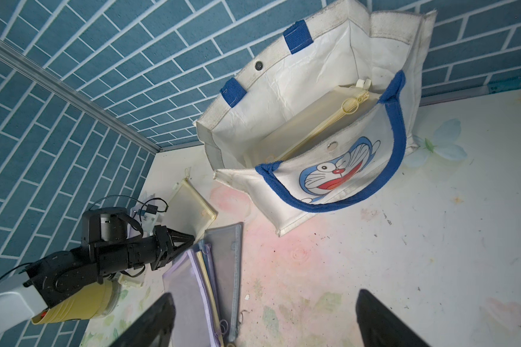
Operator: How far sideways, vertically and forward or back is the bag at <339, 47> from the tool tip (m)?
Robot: right by 0.130, up by 0.129 and forward by 0.333
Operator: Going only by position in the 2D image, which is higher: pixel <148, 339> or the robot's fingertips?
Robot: the robot's fingertips
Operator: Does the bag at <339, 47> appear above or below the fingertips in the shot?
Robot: above
